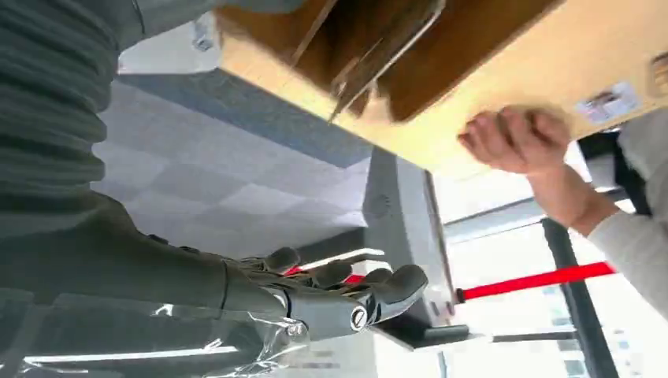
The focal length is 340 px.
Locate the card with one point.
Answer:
[380, 53]

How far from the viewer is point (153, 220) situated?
2.769 m

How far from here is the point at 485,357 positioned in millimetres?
3448

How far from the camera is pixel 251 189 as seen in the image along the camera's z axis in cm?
239.9

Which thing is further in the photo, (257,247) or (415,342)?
(257,247)

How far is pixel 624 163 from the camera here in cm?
83.6

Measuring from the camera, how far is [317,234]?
11.673ft

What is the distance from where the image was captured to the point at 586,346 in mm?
2717

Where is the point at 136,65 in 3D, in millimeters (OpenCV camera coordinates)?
(-155, -99, 265)

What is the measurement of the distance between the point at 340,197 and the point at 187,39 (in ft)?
7.978

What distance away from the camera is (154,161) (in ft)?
6.350

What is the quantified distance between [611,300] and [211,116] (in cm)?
343.2

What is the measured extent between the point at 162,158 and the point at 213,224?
1.184 metres

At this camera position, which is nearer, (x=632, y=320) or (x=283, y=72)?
(x=283, y=72)

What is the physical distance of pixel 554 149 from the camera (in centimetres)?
43.8

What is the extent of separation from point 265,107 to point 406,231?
0.862m

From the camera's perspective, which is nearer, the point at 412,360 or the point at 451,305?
the point at 451,305

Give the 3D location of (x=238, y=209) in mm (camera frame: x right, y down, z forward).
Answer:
(-765, 139, 2709)
